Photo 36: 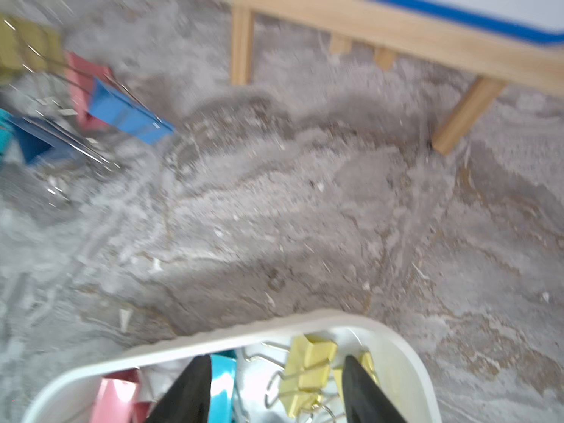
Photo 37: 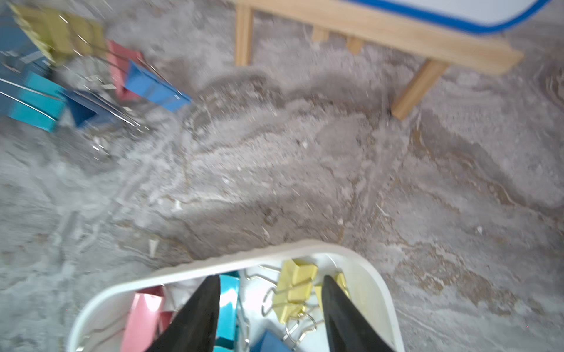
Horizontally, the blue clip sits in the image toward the left.
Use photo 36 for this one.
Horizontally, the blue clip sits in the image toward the left.
